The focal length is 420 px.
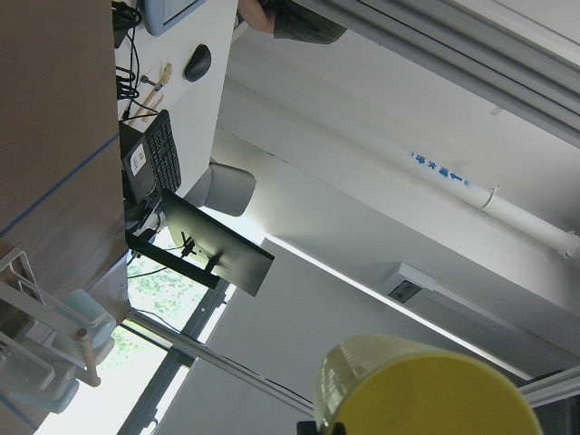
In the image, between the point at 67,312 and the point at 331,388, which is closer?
the point at 331,388

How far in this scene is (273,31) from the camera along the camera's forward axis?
157.2 centimetres

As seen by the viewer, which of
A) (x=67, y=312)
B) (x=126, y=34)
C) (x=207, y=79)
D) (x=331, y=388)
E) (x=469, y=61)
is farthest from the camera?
(x=207, y=79)

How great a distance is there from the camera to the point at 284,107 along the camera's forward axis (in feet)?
8.39

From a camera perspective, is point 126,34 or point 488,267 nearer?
point 126,34

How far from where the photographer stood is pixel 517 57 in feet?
1.30

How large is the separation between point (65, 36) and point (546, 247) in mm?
2743

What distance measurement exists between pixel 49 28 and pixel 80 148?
214 mm

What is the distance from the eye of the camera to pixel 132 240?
1.20 meters

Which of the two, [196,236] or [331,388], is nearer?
[331,388]

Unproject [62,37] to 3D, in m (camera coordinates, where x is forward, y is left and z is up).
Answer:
(0.510, 0.277, 0.222)

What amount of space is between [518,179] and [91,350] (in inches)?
107.95

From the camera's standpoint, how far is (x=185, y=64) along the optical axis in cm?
110.6

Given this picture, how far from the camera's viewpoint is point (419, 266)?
2.59 metres

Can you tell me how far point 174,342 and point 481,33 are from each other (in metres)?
1.20

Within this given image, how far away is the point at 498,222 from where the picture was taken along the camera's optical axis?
2535 mm

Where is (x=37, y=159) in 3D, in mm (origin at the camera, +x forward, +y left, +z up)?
(581, 349, 84)

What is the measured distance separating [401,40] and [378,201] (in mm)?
2016

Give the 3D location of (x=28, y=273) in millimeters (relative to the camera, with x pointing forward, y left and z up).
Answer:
(688, 429, -87)

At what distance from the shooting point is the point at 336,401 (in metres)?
0.19

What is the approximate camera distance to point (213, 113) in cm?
150.9

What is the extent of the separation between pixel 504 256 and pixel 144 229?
78.76 inches

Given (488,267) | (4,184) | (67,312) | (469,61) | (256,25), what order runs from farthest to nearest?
(488,267) → (256,25) → (67,312) → (4,184) → (469,61)
